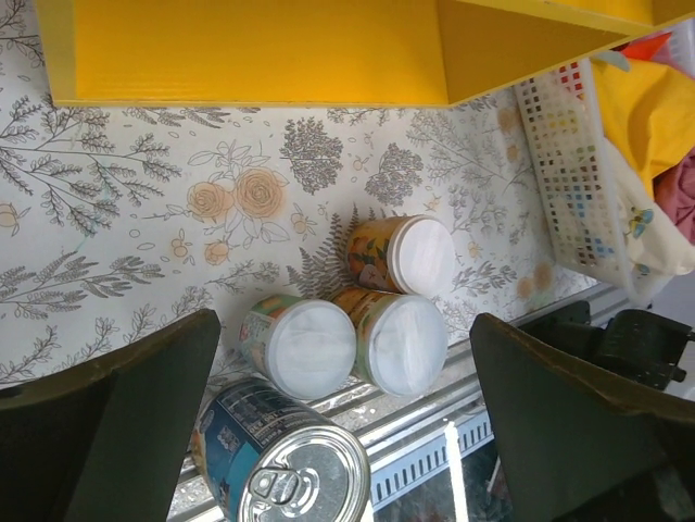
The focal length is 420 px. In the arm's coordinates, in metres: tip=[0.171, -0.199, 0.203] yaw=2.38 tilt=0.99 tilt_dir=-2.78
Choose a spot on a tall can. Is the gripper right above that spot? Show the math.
Tall can: pixel (272, 457)
Spot straight below the gripper: (197, 286)
Offset right in the image ≈ 0.011 m
Offset up in the image ≈ -0.087 m
Image right, in the arm's axes = (cos(yaw), sin(yaw)) = (cos(2.38), sin(2.38)) = (-0.724, 0.690)
Image up, in the arm's axes = (-sin(yaw), cos(yaw)) = (-0.690, -0.724)
Move = offset right × image right + offset up × image up = 0.011 × (-0.724, 0.690) + (-0.087) × (-0.690, -0.724) = (0.052, 0.071) m
New position = tip + move = (0.171, -0.199) + (0.052, 0.071) = (0.223, -0.128) m
Length of the move = √(0.052² + 0.071²) = 0.088 m
Lined up (within 0.02 m)? 0.088 ≥ 0.02, so no
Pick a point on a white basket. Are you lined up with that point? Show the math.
White basket: pixel (558, 103)
Spot straight below the gripper: (197, 286)
Offset right in the image ≈ 0.351 m
Offset up in the image ≈ 0.184 m
Image right, in the arm's axes = (cos(yaw), sin(yaw)) = (cos(2.38), sin(2.38)) = (-0.724, 0.690)
Image up, in the arm's axes = (-sin(yaw), cos(yaw)) = (-0.690, -0.724)
Move = offset right × image right + offset up × image up = 0.351 × (-0.724, 0.690) + 0.184 × (-0.690, -0.724) = (-0.381, 0.109) m
New position = tip + move = (0.171, -0.199) + (-0.381, 0.109) = (-0.210, -0.090) m
Length of the move = √((-0.381)² + 0.109²) = 0.396 m
Lined up (within 0.02 m)? 0.396 ≥ 0.02, so no
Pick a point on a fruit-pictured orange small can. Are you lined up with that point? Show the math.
Fruit-pictured orange small can: pixel (404, 255)
Spot straight below the gripper: (197, 286)
Offset right in the image ≈ 0.132 m
Offset up in the image ≈ 0.024 m
Image right, in the arm's axes = (cos(yaw), sin(yaw)) = (cos(2.38), sin(2.38)) = (-0.724, 0.690)
Image up, in the arm's axes = (-sin(yaw), cos(yaw)) = (-0.690, -0.724)
Move = offset right × image right + offset up × image up = 0.132 × (-0.724, 0.690) + 0.024 × (-0.690, -0.724) = (-0.112, 0.074) m
New position = tip + move = (0.171, -0.199) + (-0.112, 0.074) = (0.059, -0.125) m
Length of the move = √((-0.112)² + 0.074²) = 0.134 m
Lined up (within 0.02 m)? 0.134 ≥ 0.02, so no
